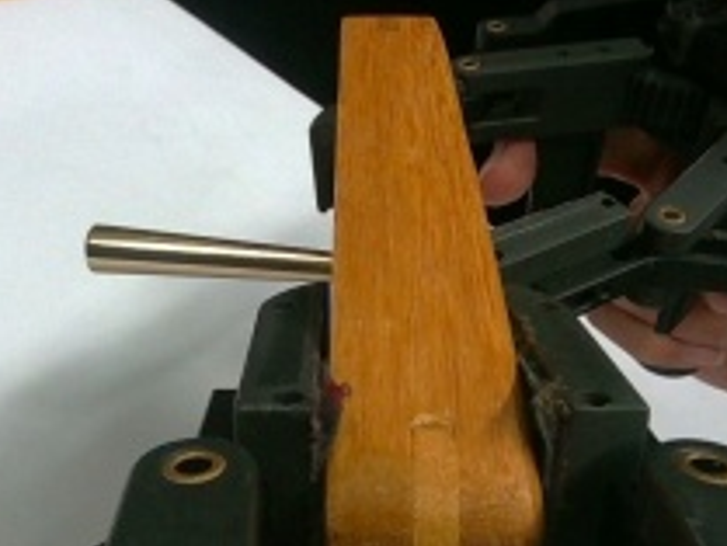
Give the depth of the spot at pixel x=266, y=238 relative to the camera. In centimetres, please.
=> approx. 35.1 centimetres
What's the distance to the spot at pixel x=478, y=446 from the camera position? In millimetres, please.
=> approx. 74 millimetres
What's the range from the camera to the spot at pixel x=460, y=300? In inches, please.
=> approx. 3.6 inches
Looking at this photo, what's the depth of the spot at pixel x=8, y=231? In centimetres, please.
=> approx. 29.2 centimetres
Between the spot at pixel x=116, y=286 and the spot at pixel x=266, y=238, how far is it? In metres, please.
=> approx. 0.080 metres
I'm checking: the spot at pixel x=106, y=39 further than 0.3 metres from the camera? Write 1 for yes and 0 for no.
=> 1
